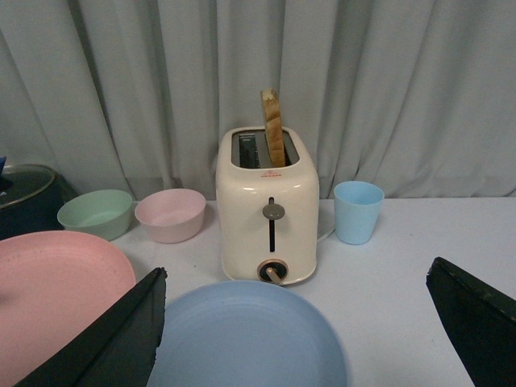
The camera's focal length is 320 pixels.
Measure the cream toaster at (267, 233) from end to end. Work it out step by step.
Actual span ~ 17.9 cm
Edge pixels: (267, 149), (267, 281)
Span in pixels = 281 - 149 = 132 px
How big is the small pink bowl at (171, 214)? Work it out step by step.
Actual span ~ 11.3 cm
Edge pixels: (135, 216), (203, 216)
Span in pixels = 203 - 135 = 68 px
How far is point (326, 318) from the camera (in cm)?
35.7
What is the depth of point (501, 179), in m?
0.60
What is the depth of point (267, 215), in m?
0.35
